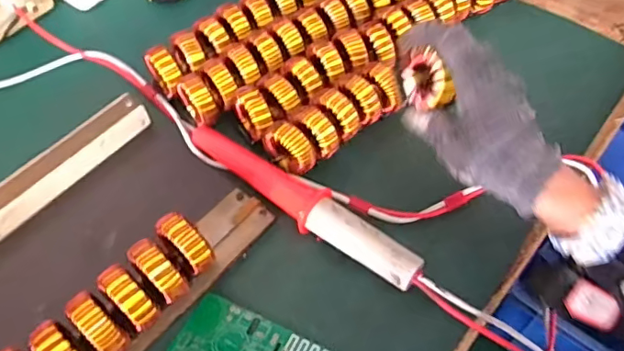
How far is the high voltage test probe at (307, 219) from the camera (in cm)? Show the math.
Edges: (190, 131), (413, 279)
Real size ≈ 23.5 cm
Size in the image = √((413 - 190)² + (279 - 131)²) = 268 px
Focal length ≈ 520 px
Distance from the camera = focal length × real size / size in the image = 520 × 23.5 / 268 = 45.6 cm
